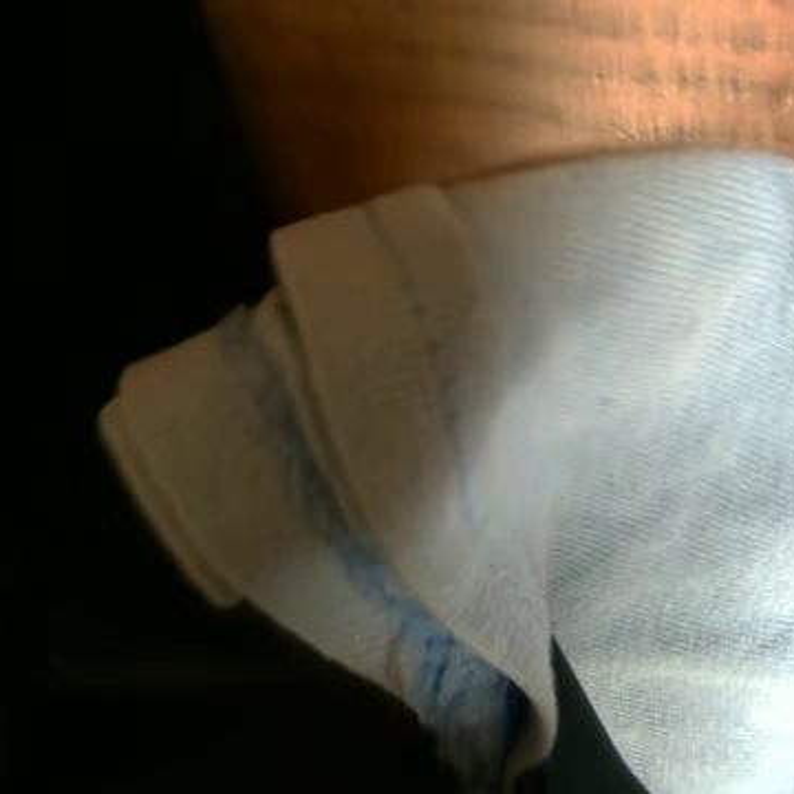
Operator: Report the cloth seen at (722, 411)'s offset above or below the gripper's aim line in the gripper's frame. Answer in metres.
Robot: up 0.032 m
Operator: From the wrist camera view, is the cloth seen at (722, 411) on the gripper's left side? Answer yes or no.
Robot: no
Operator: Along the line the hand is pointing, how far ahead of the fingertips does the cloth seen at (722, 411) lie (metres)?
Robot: 0.007 m
